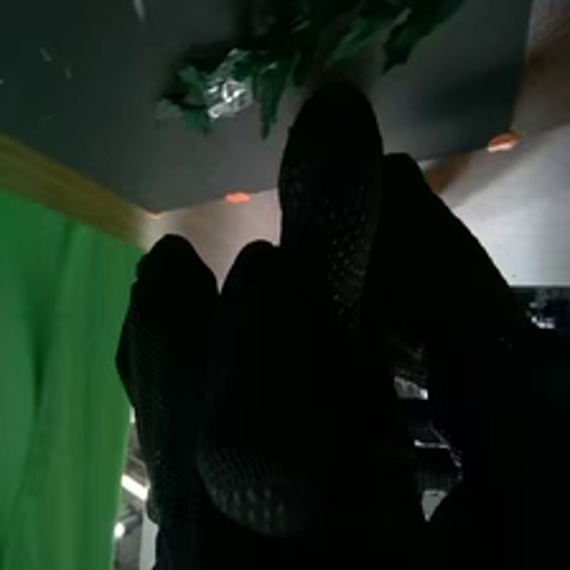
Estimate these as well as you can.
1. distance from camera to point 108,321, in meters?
about 1.177 m
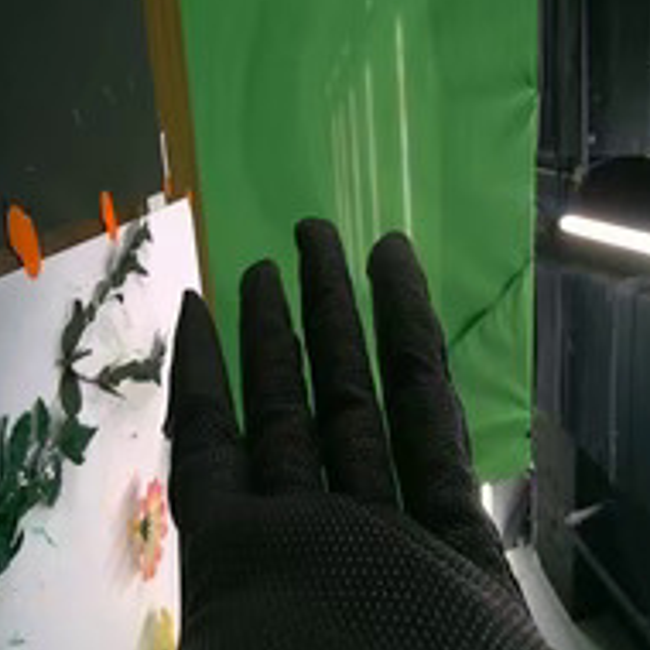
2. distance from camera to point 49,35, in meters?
about 0.220 m
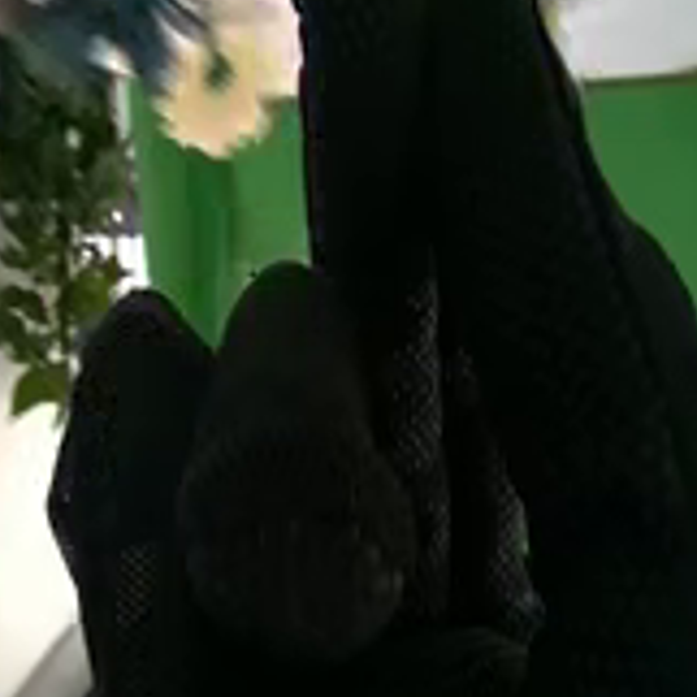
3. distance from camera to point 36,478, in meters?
about 2.796 m
